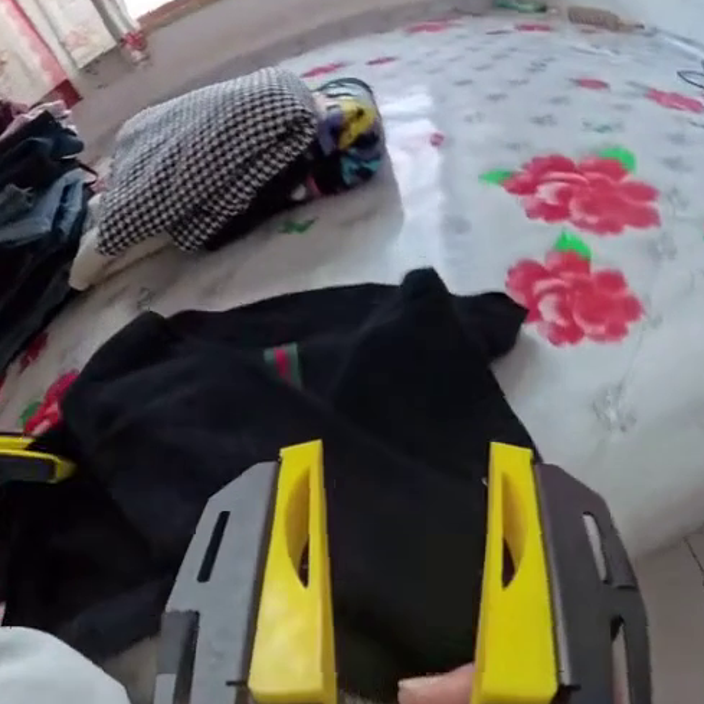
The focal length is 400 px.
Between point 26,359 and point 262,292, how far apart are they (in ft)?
1.68

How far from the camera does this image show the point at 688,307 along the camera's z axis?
0.32 m

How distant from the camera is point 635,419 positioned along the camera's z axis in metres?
0.27

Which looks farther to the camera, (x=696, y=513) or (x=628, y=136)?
(x=628, y=136)

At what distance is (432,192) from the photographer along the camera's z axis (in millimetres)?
521

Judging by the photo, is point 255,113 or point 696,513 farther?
point 255,113

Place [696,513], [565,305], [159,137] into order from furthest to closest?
[159,137], [565,305], [696,513]

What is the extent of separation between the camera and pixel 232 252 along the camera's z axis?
1.811 ft

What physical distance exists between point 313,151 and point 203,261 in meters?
0.21

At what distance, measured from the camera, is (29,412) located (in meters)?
0.51

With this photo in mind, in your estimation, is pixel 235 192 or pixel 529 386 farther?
pixel 235 192

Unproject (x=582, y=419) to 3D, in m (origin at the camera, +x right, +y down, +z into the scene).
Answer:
(0.182, 0.046, 0.284)

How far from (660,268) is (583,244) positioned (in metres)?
0.09

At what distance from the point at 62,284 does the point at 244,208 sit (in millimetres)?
378

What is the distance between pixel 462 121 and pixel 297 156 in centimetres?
32.0

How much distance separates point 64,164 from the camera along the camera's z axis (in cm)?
58.1

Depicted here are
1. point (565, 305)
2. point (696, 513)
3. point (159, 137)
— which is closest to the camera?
point (696, 513)

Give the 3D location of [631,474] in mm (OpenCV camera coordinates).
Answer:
(211, 82, 249)

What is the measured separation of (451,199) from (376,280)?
0.17 meters

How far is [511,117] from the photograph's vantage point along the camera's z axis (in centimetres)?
62.1

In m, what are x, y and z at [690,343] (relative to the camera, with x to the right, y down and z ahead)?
(0.308, -0.027, 0.297)

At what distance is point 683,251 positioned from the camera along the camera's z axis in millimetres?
364

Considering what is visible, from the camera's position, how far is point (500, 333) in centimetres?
33.2
